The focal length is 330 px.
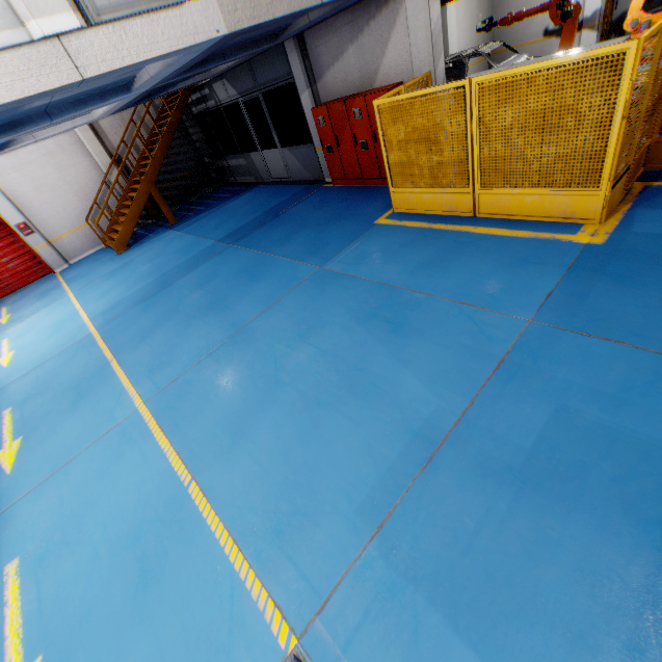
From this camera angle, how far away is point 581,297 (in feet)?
13.6

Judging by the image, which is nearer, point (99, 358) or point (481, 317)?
point (481, 317)

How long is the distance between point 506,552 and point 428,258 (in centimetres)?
449

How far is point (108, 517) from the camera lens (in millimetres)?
3836

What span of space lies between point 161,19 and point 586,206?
6.45m

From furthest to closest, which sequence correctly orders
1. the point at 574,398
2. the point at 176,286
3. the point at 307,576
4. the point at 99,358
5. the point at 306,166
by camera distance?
the point at 306,166, the point at 176,286, the point at 99,358, the point at 574,398, the point at 307,576

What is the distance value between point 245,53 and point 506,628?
36.5 ft

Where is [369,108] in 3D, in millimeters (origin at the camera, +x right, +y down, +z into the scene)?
(946, -5472, 8171)

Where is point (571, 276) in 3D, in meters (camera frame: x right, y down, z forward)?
(3.23, -0.73, 4.48)

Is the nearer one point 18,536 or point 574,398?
point 574,398

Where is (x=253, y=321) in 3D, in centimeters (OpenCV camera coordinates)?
(-142, -17, 606)

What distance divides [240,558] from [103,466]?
8.71 ft

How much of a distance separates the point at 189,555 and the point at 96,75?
17.7 ft

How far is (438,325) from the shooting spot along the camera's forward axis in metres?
4.55

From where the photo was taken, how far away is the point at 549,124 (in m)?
4.82

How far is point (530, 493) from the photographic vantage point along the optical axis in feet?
9.04

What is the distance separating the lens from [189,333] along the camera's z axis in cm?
645

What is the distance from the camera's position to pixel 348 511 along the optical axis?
10.1 ft

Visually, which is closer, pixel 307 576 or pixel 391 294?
pixel 307 576

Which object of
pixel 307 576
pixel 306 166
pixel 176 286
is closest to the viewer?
pixel 307 576

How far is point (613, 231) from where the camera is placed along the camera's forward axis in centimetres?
491

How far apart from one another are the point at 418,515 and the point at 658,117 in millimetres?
7256

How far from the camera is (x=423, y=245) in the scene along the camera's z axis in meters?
6.25
